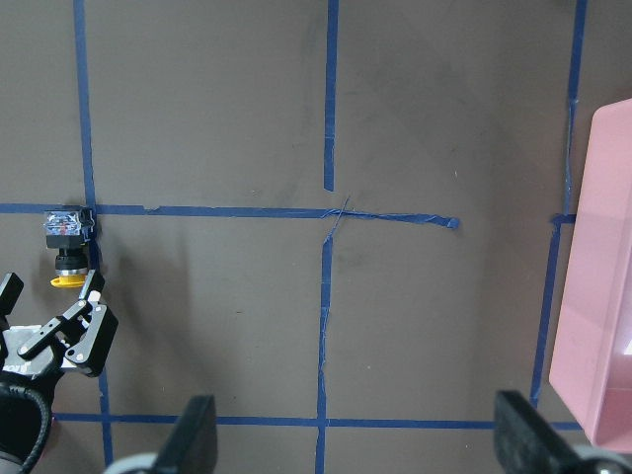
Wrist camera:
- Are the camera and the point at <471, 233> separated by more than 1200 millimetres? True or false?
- False.
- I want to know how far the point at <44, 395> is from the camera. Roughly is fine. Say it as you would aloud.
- Three hundred fifty-eight millimetres.
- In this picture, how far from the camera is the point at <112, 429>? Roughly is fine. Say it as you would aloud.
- Five hundred sixteen millimetres.
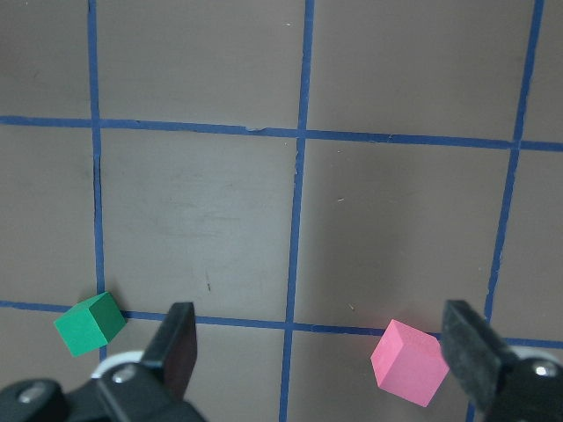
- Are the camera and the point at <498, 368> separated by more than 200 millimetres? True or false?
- False.
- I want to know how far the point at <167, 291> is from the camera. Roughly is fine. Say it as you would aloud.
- Five hundred eleven millimetres.
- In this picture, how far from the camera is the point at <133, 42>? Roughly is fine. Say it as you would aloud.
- Four hundred fifty-three millimetres.
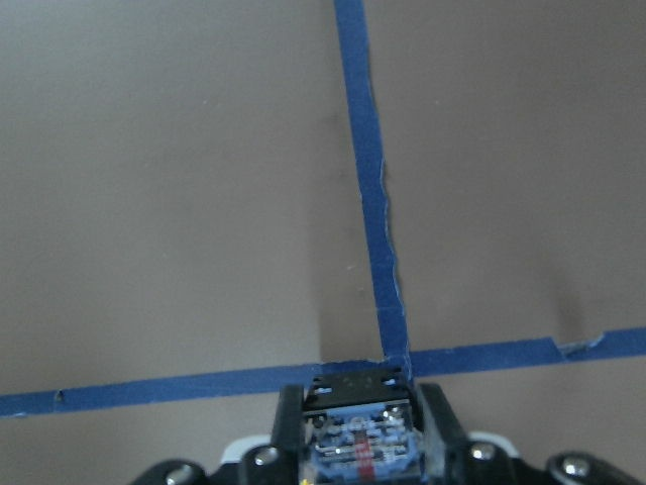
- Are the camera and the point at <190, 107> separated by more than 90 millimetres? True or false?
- True.
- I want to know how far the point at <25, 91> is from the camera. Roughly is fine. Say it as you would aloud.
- One hundred eighty-one millimetres.
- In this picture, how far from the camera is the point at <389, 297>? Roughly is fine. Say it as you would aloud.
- One hundred sixty-eight millimetres.
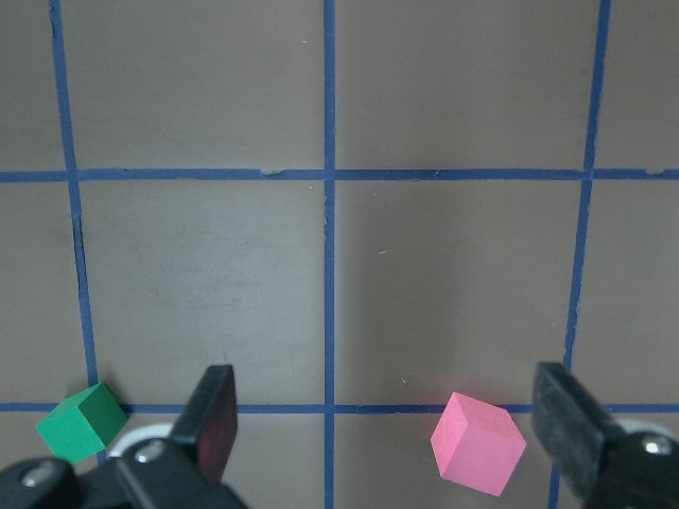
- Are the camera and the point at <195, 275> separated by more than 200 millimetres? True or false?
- True.
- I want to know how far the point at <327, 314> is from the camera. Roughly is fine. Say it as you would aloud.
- Four hundred eighty-five millimetres.
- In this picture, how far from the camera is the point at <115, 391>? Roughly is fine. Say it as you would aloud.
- Five hundred one millimetres.
